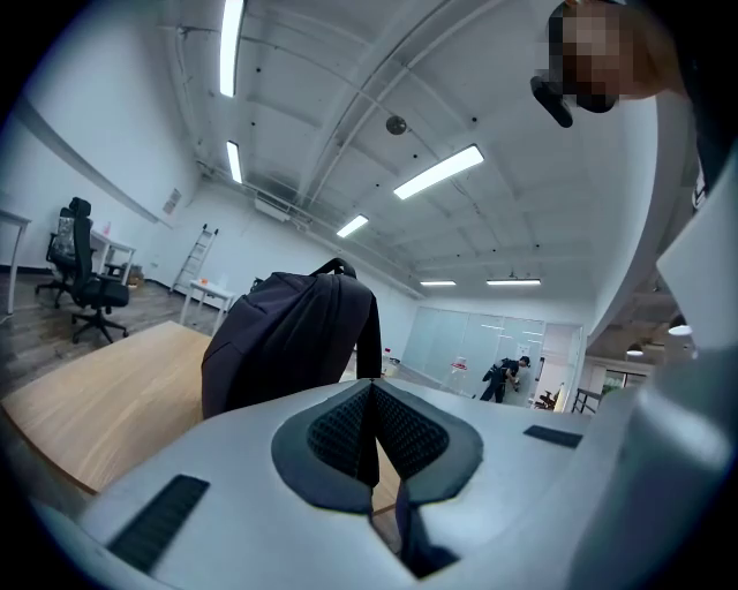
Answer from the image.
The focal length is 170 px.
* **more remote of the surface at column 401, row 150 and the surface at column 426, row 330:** The surface at column 426, row 330.
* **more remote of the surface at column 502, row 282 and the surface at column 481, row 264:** The surface at column 481, row 264.
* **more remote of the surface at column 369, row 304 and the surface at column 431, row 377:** The surface at column 431, row 377.
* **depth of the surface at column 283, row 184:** 3.42 meters.
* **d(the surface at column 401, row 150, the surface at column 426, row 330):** 5.17 meters.
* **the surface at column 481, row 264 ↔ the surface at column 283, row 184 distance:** 5.38 meters.
